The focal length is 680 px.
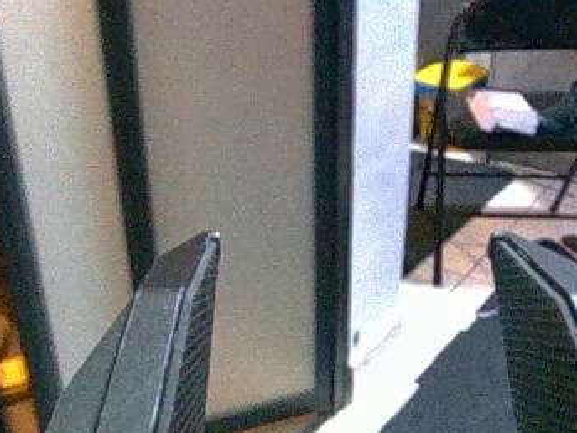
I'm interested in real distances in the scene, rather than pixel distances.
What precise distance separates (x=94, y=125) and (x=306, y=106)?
323 millimetres

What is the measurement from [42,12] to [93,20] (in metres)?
0.074

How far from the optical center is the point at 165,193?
3.309 feet

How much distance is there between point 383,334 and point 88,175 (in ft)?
2.307

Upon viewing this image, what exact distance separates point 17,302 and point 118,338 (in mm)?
670

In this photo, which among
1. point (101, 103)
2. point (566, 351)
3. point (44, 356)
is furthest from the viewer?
point (101, 103)

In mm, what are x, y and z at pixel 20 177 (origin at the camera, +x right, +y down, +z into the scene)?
(-266, -40, 674)

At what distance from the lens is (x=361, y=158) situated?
1.132 m

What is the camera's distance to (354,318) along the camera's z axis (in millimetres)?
1249

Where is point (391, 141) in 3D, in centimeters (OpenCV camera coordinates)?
(18.2, -13.4, 119.9)

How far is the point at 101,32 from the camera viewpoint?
872mm

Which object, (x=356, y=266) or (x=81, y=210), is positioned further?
(x=356, y=266)

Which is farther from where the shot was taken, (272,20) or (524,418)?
(272,20)

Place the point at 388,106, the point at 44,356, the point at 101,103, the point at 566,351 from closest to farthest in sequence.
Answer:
the point at 566,351
the point at 44,356
the point at 101,103
the point at 388,106

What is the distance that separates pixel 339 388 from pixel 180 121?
0.589 metres

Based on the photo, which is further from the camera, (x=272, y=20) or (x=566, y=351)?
(x=272, y=20)

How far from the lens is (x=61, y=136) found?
0.861m

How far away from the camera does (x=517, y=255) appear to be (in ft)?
0.331

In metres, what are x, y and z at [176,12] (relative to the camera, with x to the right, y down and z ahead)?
(-0.153, -0.280, 0.911)

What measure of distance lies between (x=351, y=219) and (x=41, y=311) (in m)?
0.563

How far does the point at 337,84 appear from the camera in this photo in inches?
40.86

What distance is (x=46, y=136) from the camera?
842mm

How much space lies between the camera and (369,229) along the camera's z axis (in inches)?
47.82
